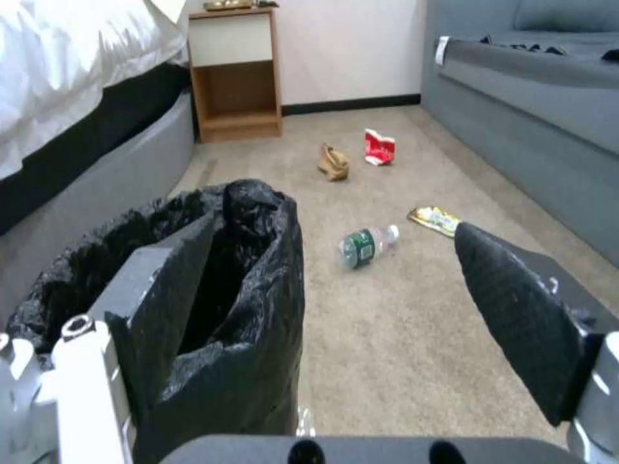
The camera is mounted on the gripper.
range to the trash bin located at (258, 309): 238 mm
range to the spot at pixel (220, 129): 1542 mm
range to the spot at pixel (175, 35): 1189 mm
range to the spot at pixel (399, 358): 560 mm
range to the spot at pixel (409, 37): 1713 mm
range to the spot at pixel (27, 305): 274 mm
